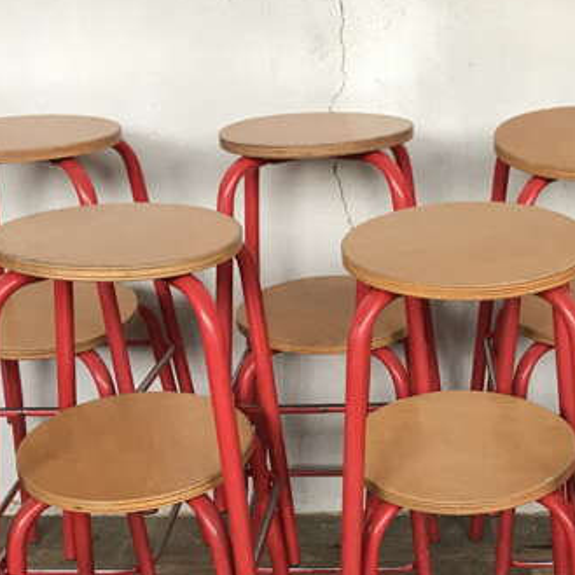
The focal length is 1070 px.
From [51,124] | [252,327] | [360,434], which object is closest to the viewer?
[360,434]

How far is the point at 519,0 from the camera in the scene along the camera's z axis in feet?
9.27

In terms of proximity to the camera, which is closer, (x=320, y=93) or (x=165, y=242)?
(x=165, y=242)

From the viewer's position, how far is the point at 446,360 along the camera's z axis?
3.21 meters

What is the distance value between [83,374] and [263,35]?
47.8 inches

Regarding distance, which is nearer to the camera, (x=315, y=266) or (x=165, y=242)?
(x=165, y=242)

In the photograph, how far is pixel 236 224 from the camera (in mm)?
2088

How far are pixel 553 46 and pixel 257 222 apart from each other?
2.99ft

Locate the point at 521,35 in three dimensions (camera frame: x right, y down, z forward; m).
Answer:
(0.62, -0.67, 2.85)

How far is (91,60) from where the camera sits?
10.0 feet

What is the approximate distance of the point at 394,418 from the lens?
219 centimetres

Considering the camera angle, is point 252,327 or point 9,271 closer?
point 9,271

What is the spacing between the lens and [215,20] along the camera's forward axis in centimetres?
297

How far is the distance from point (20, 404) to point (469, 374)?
4.24ft

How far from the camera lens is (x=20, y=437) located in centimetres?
296

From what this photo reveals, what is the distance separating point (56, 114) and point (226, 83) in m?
0.47

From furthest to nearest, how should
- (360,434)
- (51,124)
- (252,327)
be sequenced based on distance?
(51,124) → (252,327) → (360,434)

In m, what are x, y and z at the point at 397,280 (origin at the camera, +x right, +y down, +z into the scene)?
(0.18, -0.01, 1.75)

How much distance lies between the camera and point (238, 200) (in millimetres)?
3249

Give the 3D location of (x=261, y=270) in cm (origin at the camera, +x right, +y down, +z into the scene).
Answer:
(-7, -5, 320)

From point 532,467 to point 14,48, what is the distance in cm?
191

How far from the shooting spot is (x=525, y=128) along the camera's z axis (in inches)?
103

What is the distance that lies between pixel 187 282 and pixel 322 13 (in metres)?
1.32
